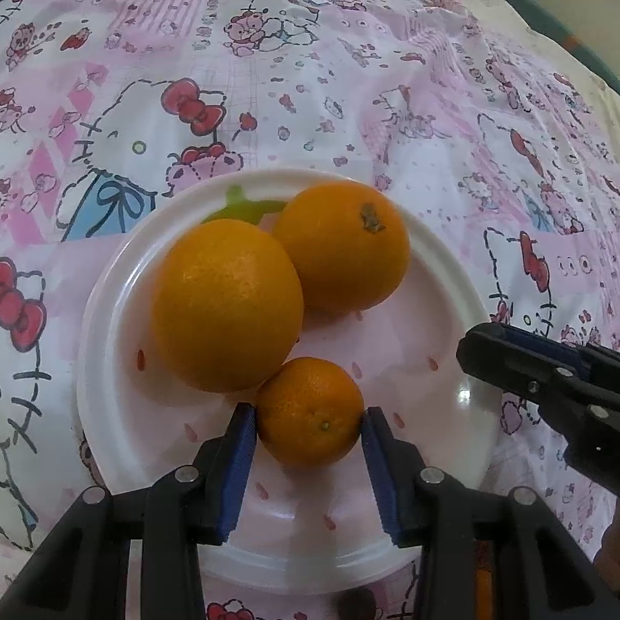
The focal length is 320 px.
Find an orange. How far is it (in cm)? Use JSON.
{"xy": [228, 291], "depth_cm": 9.4}
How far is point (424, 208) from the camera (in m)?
0.186
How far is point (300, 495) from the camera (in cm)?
13.1
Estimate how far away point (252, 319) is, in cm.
9.8
